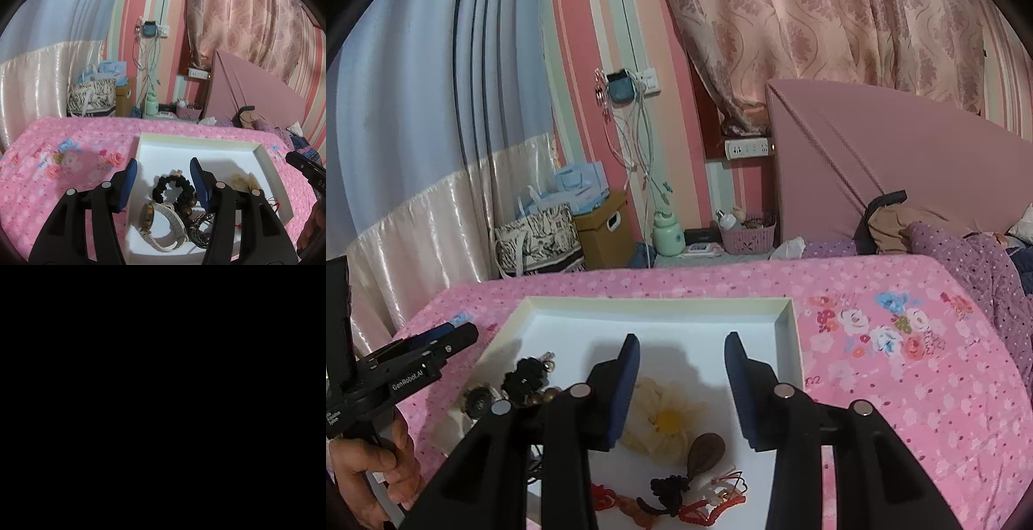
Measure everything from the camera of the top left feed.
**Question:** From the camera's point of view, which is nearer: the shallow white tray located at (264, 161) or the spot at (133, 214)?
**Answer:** the spot at (133, 214)

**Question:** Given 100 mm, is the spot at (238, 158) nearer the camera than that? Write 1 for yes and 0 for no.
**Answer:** 0

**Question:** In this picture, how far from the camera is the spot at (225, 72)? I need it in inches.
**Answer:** about 29.6 in

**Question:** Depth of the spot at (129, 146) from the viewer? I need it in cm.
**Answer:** about 26.1 cm

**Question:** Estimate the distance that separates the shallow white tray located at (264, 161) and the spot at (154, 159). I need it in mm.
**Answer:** about 291 mm

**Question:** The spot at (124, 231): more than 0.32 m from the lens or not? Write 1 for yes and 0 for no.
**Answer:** 0

